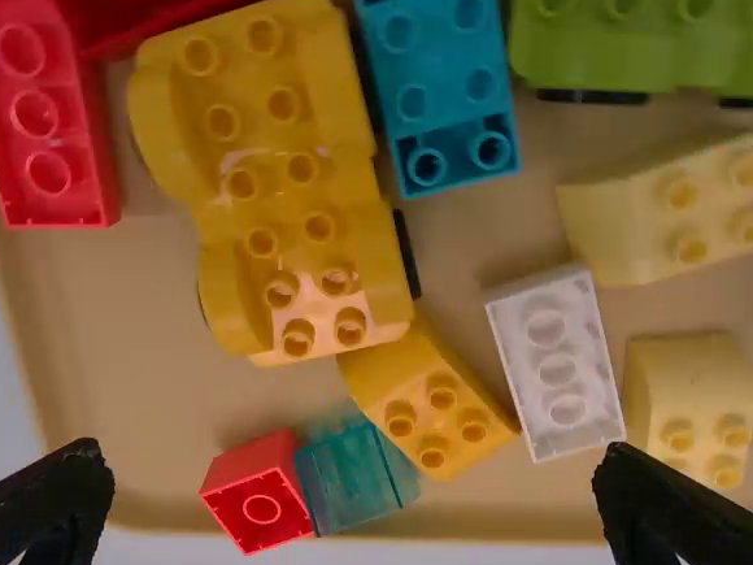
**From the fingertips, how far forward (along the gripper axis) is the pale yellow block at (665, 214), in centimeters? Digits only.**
5.9

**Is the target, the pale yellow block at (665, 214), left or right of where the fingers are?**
right

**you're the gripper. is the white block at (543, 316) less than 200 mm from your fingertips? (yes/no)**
Yes

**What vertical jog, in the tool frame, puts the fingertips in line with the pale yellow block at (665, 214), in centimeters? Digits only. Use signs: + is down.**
-3.0

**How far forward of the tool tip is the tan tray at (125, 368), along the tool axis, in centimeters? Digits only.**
8.0

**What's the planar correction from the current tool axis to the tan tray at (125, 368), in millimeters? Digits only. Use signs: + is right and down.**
[-81, 34]

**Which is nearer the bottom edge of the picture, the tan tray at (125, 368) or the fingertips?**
The fingertips

